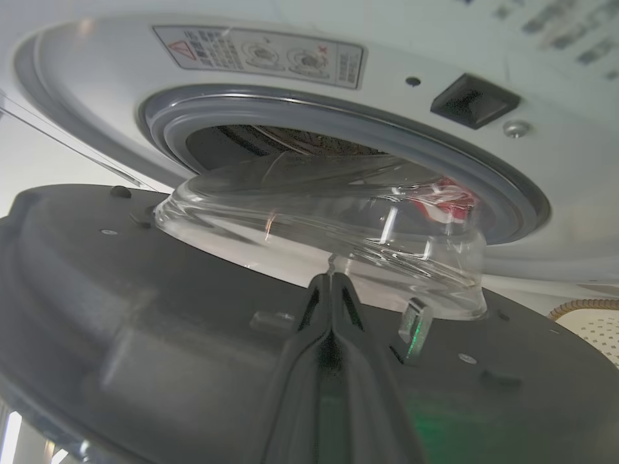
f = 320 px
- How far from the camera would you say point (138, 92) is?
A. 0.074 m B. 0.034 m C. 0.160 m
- C. 0.160 m
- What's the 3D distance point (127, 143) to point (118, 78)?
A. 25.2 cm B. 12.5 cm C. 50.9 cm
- B. 12.5 cm
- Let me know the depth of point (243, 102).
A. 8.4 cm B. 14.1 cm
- B. 14.1 cm
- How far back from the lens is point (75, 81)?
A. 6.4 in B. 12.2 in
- A. 6.4 in
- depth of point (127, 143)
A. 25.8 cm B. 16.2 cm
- A. 25.8 cm
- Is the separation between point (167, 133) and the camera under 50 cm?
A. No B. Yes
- B. Yes
